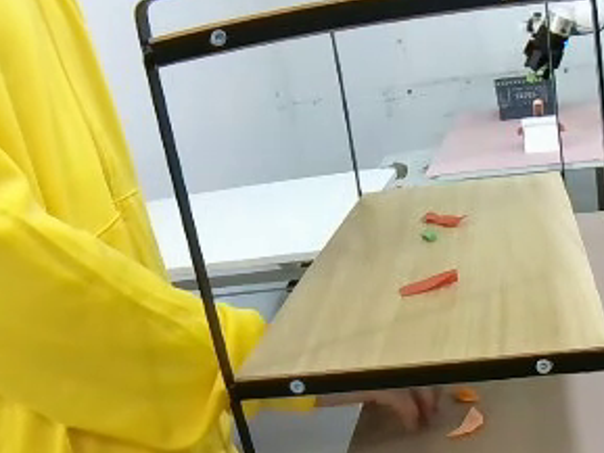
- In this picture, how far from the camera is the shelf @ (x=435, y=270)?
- 49.4 centimetres
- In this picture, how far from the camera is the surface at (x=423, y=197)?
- 69.3 centimetres
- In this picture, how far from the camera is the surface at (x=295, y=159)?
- 372.1 centimetres
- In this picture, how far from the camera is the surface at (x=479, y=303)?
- 42.6 centimetres
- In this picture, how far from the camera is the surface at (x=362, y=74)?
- 354.5 centimetres
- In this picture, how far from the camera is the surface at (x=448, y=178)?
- 185.5 centimetres
